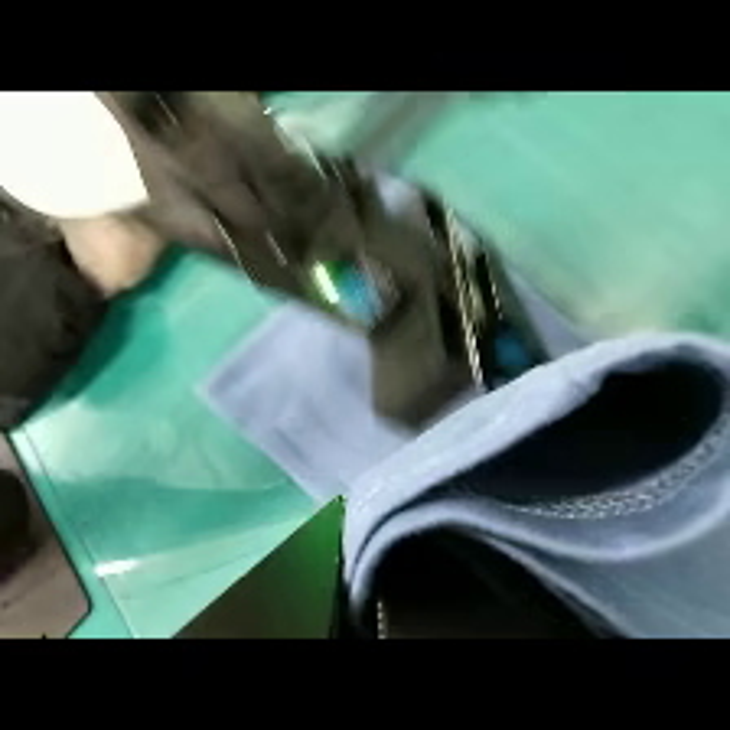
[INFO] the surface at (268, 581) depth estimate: 12 cm
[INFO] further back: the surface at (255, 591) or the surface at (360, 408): the surface at (360, 408)
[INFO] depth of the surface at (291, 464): 54 cm
